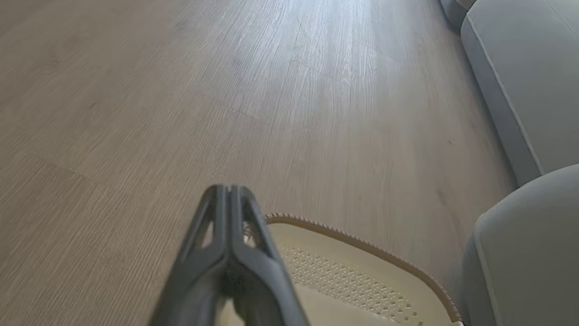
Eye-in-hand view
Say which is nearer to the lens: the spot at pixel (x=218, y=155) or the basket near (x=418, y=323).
The basket near (x=418, y=323).

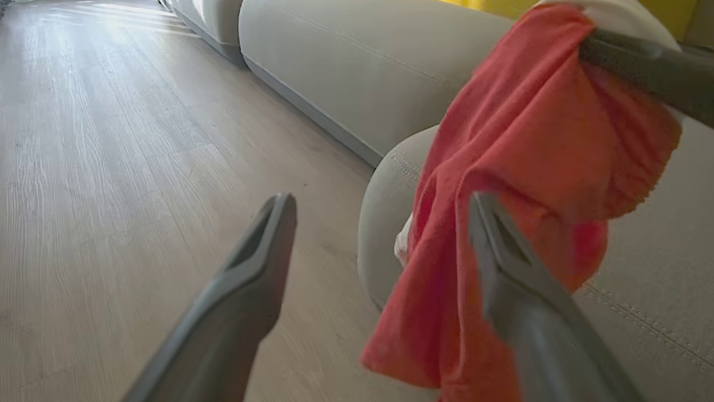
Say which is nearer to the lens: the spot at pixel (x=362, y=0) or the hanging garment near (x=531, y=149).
The hanging garment near (x=531, y=149).

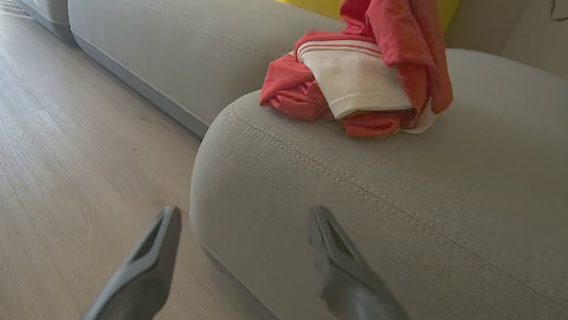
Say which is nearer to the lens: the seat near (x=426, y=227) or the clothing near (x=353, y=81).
The seat.

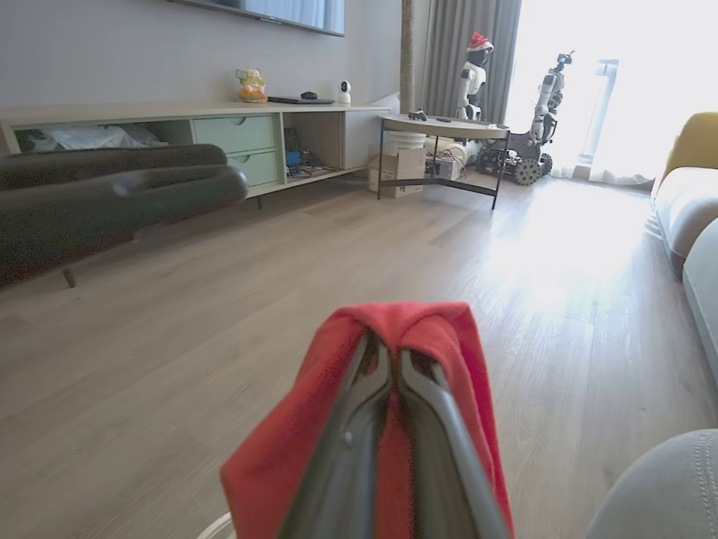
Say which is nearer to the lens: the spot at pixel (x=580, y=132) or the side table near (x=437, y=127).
The side table near (x=437, y=127).

